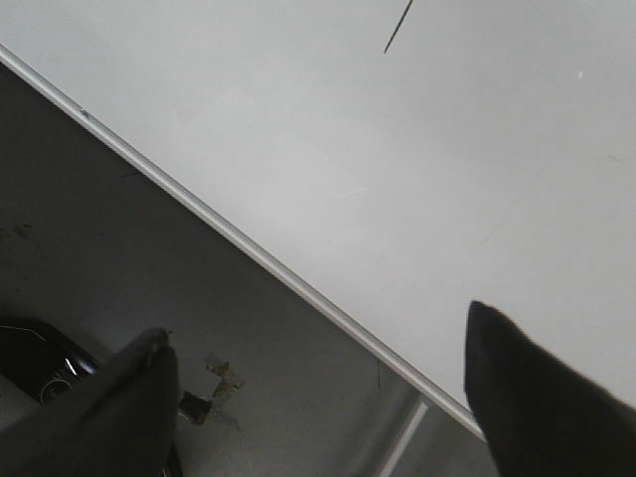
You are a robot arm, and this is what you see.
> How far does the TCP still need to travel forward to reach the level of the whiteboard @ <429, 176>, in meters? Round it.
Something like 0.25 m.
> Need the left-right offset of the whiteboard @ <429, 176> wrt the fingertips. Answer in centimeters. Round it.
8 cm right, more or less.
